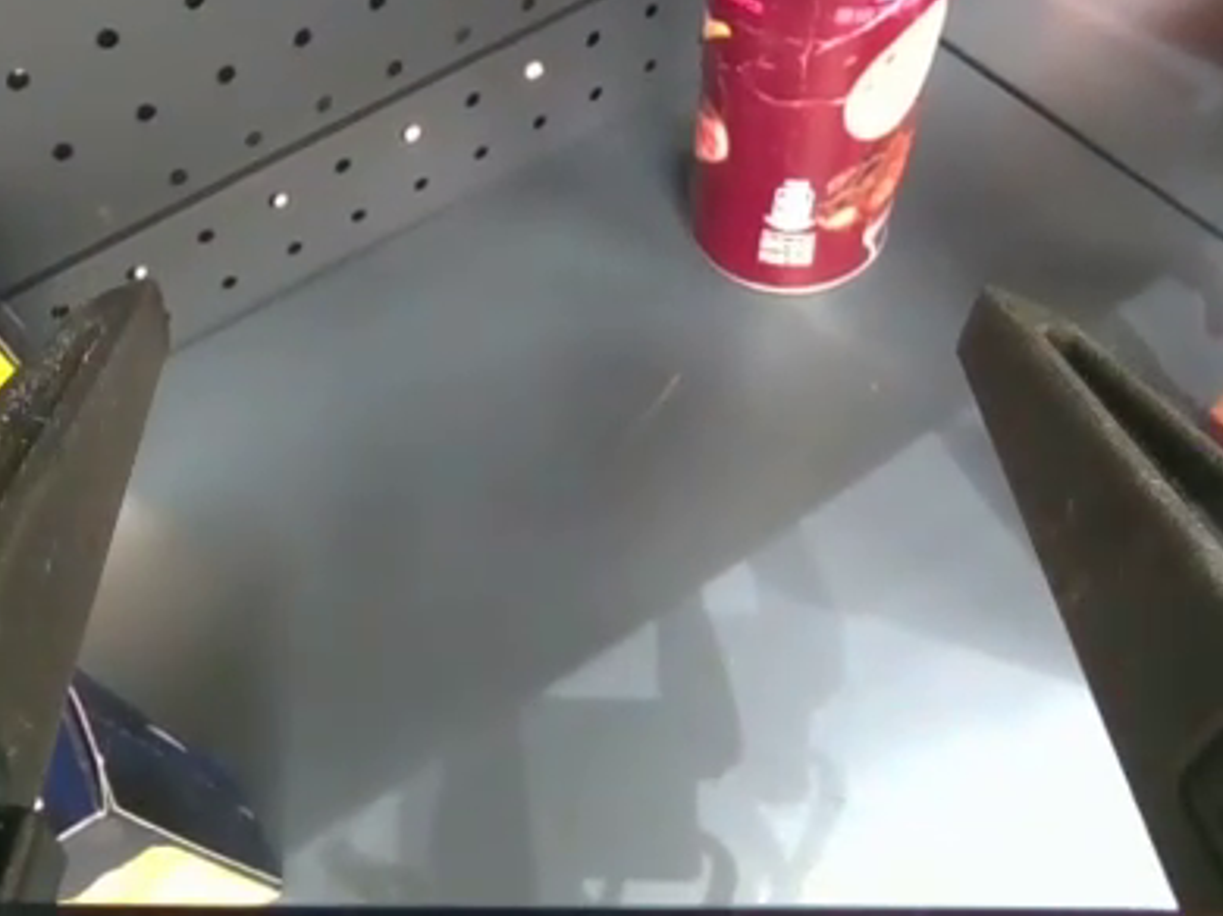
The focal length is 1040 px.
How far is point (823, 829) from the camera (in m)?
0.247
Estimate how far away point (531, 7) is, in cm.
32.5
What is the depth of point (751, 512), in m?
0.294
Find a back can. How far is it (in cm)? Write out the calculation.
Pixel: (813, 54)
Opposite edges: (705, 31), (936, 50)
Span in the image = √((936 - 705)² + (50 - 31)²) = 232 px
Real span ≈ 5.8 cm
Distance = focal length × real span / span in the image = 1040 × 5.8 / 232 = 26.0 cm
